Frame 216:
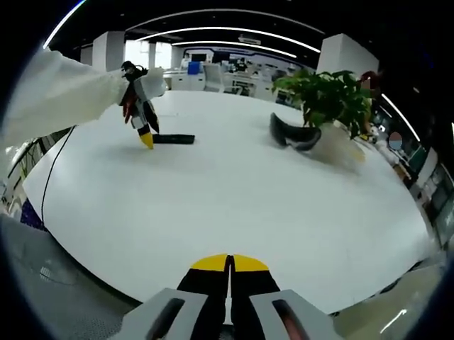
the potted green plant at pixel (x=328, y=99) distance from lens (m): 0.304
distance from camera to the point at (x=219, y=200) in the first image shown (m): 0.260
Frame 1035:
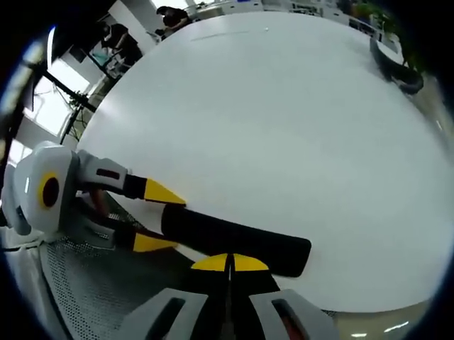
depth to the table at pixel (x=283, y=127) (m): 0.156
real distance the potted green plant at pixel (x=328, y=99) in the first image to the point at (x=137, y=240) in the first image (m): 0.544
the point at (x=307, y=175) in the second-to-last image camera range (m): 0.347
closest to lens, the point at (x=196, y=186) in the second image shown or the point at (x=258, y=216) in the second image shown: point at (x=258, y=216) in the second image shown
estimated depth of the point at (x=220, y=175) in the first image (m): 0.304
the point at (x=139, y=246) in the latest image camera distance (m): 0.117
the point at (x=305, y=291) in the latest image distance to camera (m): 0.102
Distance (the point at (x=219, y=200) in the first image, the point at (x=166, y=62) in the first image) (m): 5.584
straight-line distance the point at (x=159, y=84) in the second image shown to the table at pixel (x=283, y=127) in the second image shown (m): 0.314
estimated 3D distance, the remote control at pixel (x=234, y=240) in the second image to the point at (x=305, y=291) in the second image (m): 0.092
